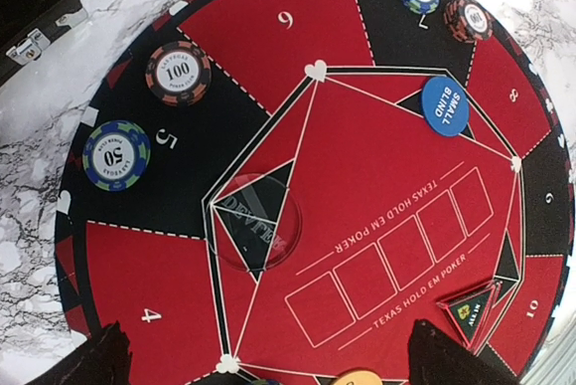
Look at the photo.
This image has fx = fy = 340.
wrist cam says up or down from the gripper's centerline for the blue small-blind disc? Up
The blue small-blind disc: still ahead of the fingertips after they advance 30 cm in the direction they face? No
how far is the blue small-blind disc off the gripper centerline, left or right? 13.9 cm right
